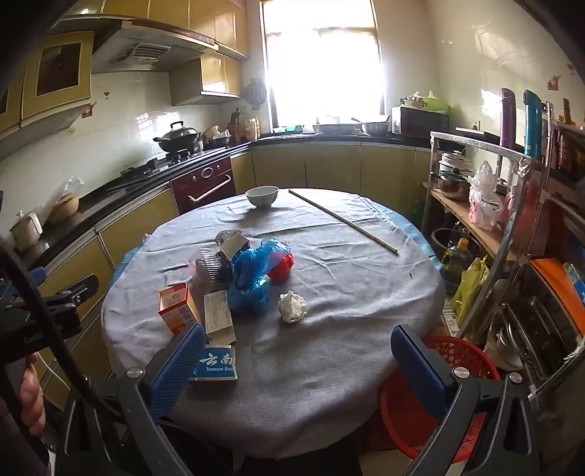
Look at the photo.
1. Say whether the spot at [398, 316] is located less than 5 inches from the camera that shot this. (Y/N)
N
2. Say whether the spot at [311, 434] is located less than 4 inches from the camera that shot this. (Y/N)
N
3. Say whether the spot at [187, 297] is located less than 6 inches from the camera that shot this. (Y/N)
N
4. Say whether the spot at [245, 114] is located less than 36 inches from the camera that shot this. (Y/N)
N
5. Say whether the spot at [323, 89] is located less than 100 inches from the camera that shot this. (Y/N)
Y
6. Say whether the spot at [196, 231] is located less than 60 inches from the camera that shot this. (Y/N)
Y
